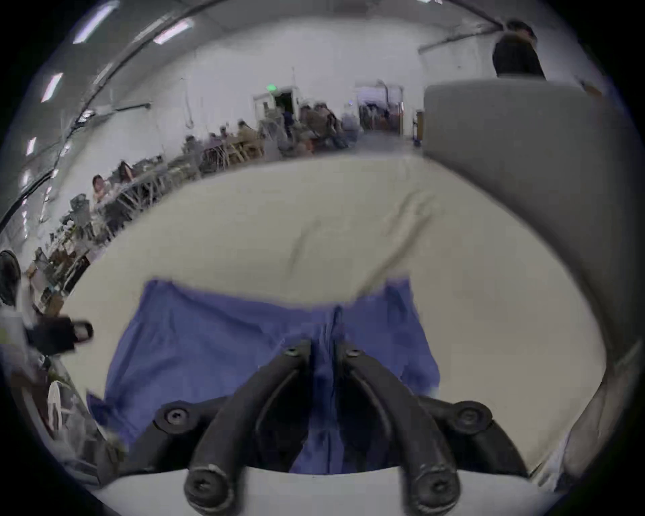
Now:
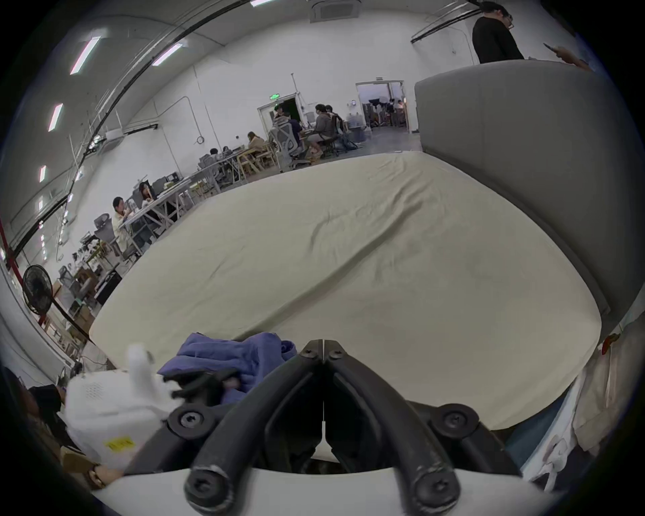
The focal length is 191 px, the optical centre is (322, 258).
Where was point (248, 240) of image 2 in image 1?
[215, 241]
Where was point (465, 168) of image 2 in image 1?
[472, 182]
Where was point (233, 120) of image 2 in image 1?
[226, 107]
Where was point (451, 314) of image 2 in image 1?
[479, 376]
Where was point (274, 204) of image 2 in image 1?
[253, 198]
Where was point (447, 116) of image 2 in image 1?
[459, 123]
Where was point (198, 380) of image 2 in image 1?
moved
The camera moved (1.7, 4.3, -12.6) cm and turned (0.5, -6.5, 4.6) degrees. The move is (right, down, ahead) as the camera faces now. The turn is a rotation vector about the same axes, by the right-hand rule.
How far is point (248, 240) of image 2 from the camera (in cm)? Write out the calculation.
Match in image 1: (215, 241)
Lens distortion: too large to triangulate
Depth ≈ 62.1 cm
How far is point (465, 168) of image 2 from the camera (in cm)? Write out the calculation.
Match in image 1: (472, 182)
Lens distortion: too large to triangulate
Depth ≈ 67.4 cm
